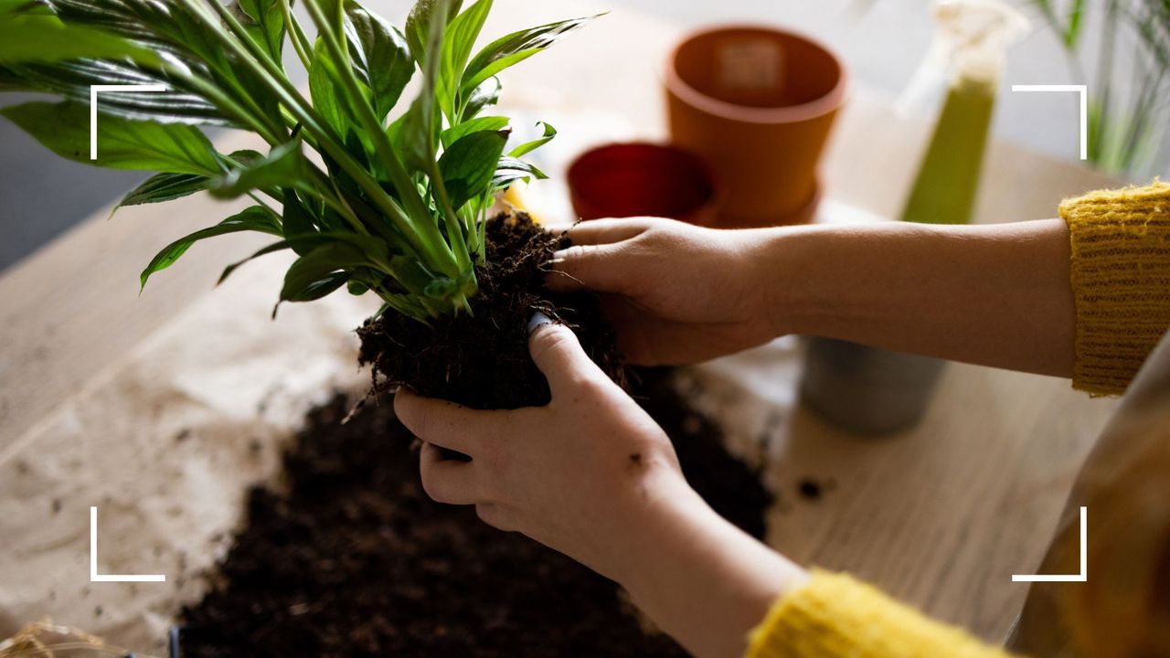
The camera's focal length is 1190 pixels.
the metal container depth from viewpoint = 84.0 centimeters
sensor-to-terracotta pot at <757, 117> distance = 88.5 centimeters
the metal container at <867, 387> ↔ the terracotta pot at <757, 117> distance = 21.6 centimeters
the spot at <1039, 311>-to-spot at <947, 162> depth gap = 17.1 centimeters
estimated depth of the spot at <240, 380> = 89.2 centimeters
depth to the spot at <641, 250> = 66.5 centimeters
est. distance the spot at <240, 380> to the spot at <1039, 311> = 56.3 centimeters
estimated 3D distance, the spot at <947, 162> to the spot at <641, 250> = 29.5 centimeters
